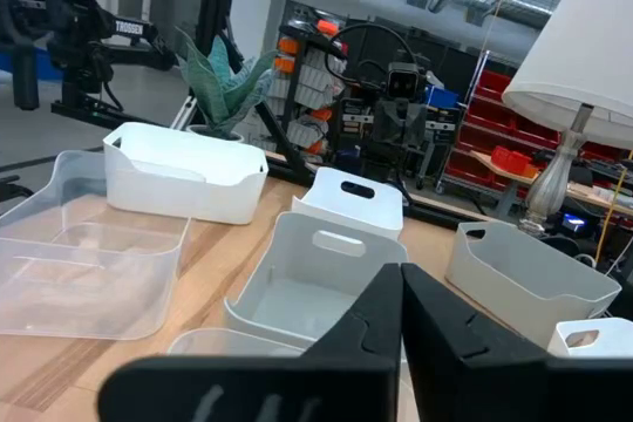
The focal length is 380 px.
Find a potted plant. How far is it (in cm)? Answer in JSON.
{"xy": [227, 93], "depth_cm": 58.3}
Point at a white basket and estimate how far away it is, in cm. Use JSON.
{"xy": [181, 174], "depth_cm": 46.5}
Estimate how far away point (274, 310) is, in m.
0.366
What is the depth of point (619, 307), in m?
2.481
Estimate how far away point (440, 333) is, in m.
0.067
